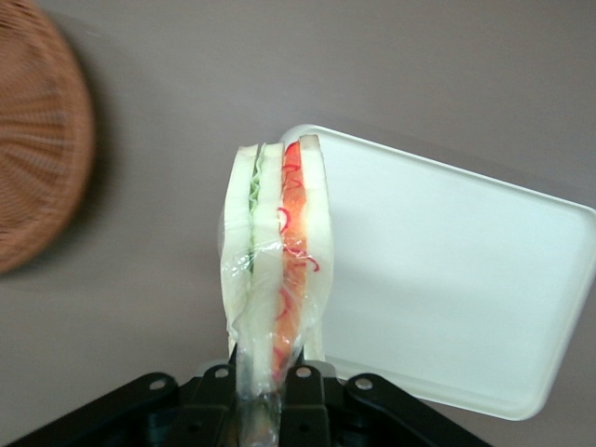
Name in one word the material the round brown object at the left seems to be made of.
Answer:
Wicker
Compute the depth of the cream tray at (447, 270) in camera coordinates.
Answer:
41.2 centimetres
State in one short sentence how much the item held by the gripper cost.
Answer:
I can't tell its price from the photo.
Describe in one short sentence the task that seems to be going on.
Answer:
The gripper seems to be moving a wrapped sandwich to or from a tray.
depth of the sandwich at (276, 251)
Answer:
14.5 centimetres
